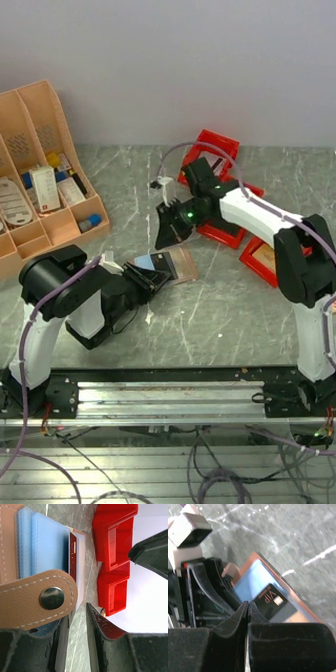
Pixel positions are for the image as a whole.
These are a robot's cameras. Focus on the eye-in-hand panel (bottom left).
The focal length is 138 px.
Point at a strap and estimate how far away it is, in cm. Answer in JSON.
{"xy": [20, 603], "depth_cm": 6.0}
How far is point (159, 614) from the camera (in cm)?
64.2
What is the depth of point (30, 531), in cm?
7.9
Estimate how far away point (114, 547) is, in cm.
27.6
